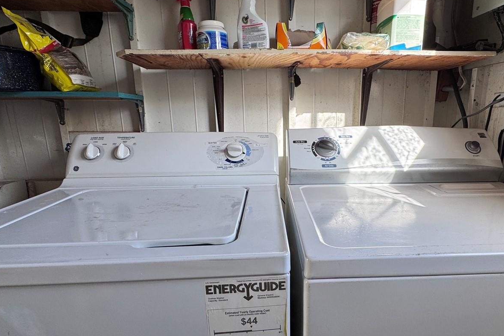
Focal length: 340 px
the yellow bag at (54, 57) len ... 396 mm
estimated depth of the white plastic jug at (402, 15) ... 1080 mm
